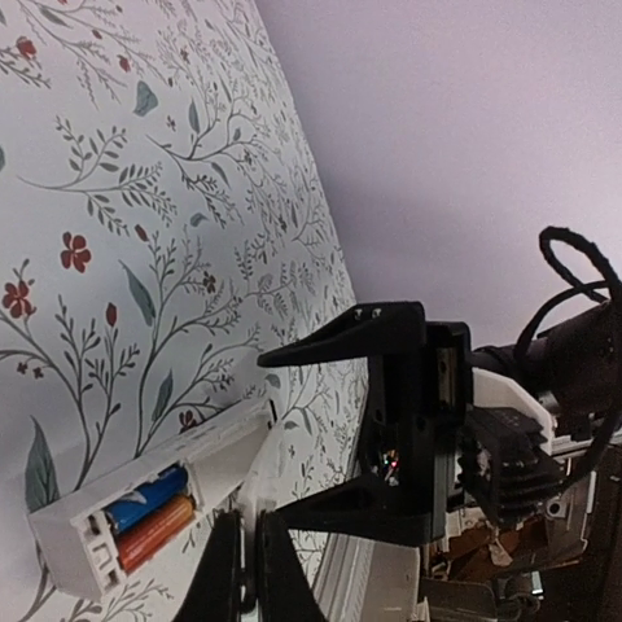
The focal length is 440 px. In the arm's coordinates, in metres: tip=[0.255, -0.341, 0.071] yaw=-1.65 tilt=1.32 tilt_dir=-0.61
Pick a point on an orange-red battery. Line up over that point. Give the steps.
Orange-red battery: at (138, 544)
Where the gripper would land: (97, 527)
Error right in the image ≈ 0.017 m
Error up in the image ≈ -0.004 m
Image right, in the arm's axes = (cos(yaw), sin(yaw)) = (cos(-1.65), sin(-1.65)) = (-0.079, -0.997)
Image up, in the arm's axes = (-sin(yaw), cos(yaw)) = (0.997, -0.079)
Move = error right × image right + error up × image up = 0.017 × (-0.079, -0.997) + (-0.004) × (0.997, -0.079) = (-0.005, -0.017) m
Target = tip + move = (0.255, -0.341) + (-0.005, -0.017) = (0.250, -0.358) m
Distance to move = √((-0.005)² + (-0.017)²) = 0.018 m
Lined up already (within 0.02 m)? 0.018 < 0.02, so yes
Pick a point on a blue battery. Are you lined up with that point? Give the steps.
Blue battery: at (152, 495)
Where the gripper would land: (97, 527)
Error right in the image ≈ 0.024 m
Error up in the image ≈ 0.013 m
Image right, in the arm's axes = (cos(yaw), sin(yaw)) = (cos(-1.65), sin(-1.65)) = (-0.079, -0.997)
Image up, in the arm's axes = (-sin(yaw), cos(yaw)) = (0.997, -0.079)
Move = error right × image right + error up × image up = 0.024 × (-0.079, -0.997) + 0.013 × (0.997, -0.079) = (0.011, -0.025) m
Target = tip + move = (0.255, -0.341) + (0.011, -0.025) = (0.266, -0.366) m
Distance to move = √(0.011² + (-0.025)²) = 0.027 m
Lined up (within 0.02 m)? 0.027 ≥ 0.02, so no
